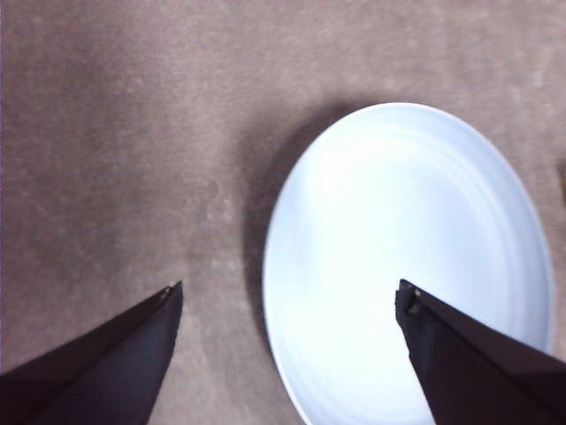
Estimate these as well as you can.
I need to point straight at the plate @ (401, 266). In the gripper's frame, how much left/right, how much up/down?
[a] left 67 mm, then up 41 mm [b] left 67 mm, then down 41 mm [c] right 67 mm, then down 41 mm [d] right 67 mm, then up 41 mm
[c]
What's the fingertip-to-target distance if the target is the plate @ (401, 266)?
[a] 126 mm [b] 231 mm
[a]
